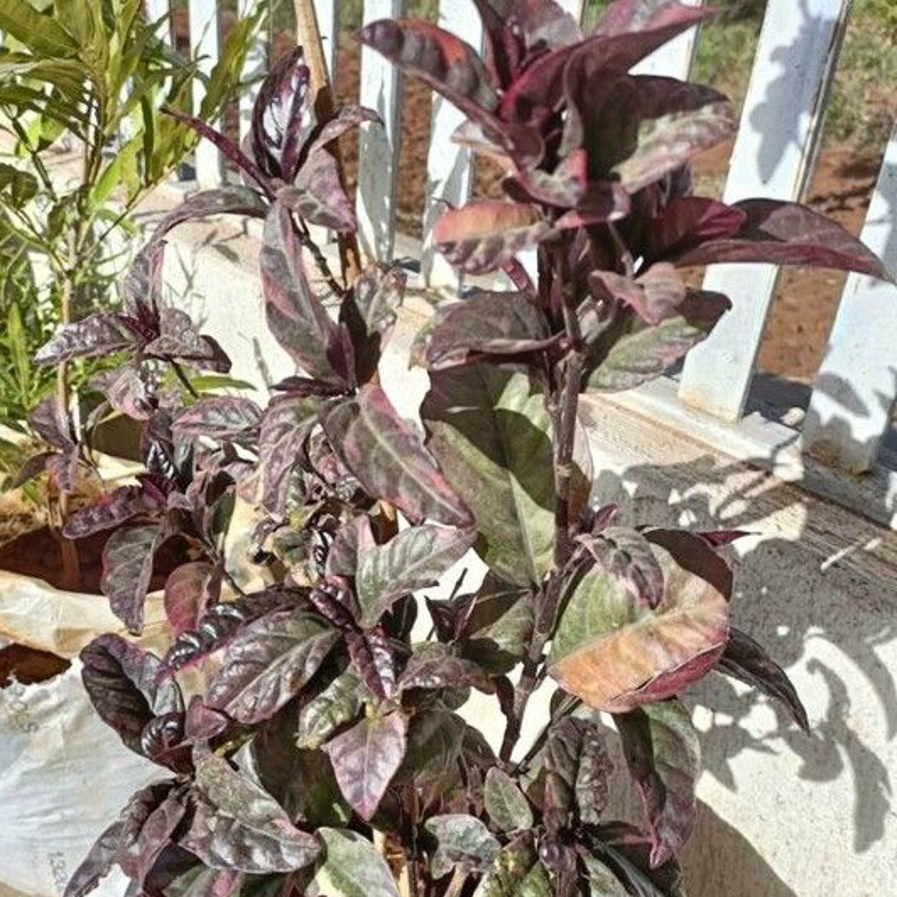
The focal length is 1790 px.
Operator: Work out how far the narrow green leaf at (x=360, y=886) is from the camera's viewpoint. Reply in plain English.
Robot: The camera sees the narrow green leaf at (x=360, y=886) at a depth of 121.5 centimeters.
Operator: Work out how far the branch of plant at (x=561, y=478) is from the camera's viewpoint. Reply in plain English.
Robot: The camera sees the branch of plant at (x=561, y=478) at a depth of 108.4 centimeters.
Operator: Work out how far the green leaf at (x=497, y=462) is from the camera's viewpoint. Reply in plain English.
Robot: The camera sees the green leaf at (x=497, y=462) at a depth of 116.6 centimeters.
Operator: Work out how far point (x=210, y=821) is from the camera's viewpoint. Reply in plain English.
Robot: The camera sees point (x=210, y=821) at a depth of 119.8 centimeters.
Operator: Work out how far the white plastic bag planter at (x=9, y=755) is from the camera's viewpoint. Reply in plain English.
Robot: The camera sees the white plastic bag planter at (x=9, y=755) at a depth of 164.3 centimeters.
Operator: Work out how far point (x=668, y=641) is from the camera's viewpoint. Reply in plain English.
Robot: The camera sees point (x=668, y=641) at a depth of 108.3 centimeters.
